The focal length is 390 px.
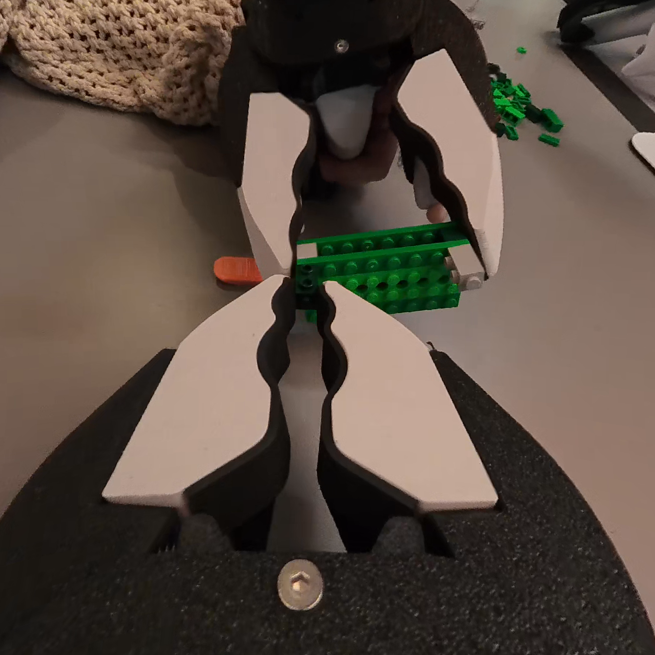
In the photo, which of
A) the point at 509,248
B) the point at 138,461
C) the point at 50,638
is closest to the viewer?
the point at 50,638

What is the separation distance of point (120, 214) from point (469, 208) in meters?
0.177

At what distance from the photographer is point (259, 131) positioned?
0.514 feet

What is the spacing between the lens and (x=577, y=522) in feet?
0.210

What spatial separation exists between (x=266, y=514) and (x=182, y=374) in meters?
0.085

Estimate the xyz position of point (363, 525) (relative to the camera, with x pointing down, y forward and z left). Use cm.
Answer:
(3.7, 7.5, -0.7)

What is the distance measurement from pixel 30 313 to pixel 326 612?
0.595ft

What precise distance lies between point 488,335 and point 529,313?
0.115ft

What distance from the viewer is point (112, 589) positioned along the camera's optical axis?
48 mm

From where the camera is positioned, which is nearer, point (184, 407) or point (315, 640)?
point (315, 640)

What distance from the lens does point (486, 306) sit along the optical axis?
8.90 inches

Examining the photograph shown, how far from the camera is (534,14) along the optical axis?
1.722 feet

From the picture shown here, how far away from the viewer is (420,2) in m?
0.153

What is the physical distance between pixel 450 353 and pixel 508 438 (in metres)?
0.130

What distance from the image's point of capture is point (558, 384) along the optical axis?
207 millimetres

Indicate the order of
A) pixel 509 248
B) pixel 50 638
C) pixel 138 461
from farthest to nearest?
pixel 509 248 → pixel 138 461 → pixel 50 638

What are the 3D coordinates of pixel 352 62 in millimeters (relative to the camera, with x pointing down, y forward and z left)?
(-110, 159, -10)

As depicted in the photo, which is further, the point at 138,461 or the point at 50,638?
the point at 138,461

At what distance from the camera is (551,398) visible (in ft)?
0.661

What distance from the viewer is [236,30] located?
0.533 ft

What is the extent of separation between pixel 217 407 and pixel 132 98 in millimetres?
258

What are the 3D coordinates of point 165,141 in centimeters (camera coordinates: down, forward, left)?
(-12.1, 24.4, 10.6)
